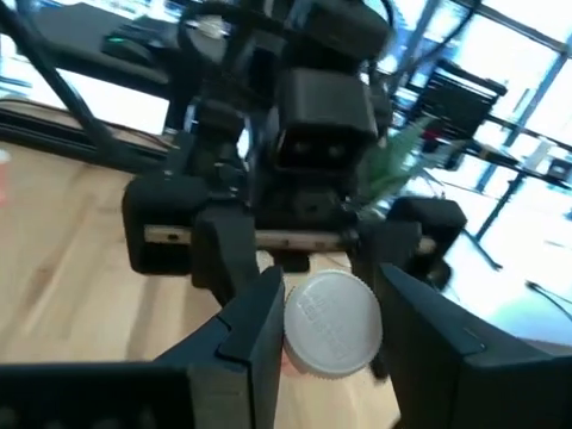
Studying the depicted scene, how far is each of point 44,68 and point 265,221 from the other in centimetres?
51.0

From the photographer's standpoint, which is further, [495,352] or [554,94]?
[554,94]

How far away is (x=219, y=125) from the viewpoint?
616mm

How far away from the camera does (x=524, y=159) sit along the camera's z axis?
8.731 ft

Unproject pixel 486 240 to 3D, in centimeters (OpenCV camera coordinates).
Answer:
(172.8, 22.0, 326.6)

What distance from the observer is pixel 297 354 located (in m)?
0.088

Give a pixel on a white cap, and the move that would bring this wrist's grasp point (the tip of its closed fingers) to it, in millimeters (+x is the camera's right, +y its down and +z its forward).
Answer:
(330, 322), offset (-3, 7, -18)

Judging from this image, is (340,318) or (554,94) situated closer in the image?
(340,318)

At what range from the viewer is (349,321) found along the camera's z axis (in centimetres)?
9.2

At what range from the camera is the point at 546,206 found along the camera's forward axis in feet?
13.430

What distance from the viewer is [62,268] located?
16.16 inches

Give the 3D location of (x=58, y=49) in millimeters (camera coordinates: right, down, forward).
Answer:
(-495, -360, 849)

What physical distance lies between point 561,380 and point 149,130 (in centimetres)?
81.4

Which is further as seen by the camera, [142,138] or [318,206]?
[142,138]

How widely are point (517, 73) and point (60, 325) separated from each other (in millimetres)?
4171

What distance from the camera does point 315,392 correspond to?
0.385m

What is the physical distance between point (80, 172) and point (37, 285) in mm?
243

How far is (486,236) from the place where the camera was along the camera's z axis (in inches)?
131.63
